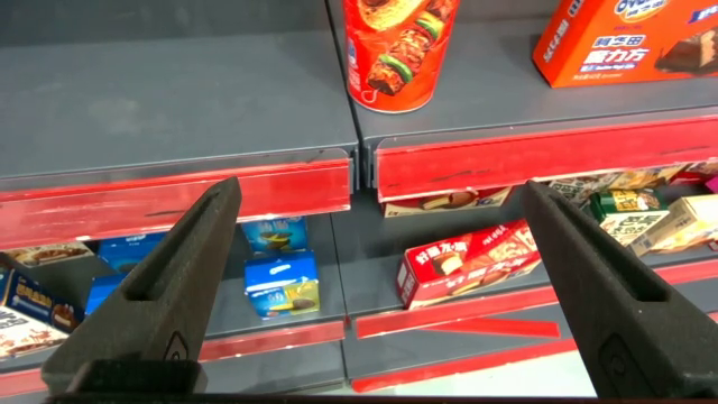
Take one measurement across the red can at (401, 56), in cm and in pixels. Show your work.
Actual size ≈ 6.3 cm
Edge pixels: (347, 56), (443, 56)
Size in the image = 443 - 347 = 96 px
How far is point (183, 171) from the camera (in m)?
0.24
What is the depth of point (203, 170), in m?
0.24
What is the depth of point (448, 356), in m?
0.71
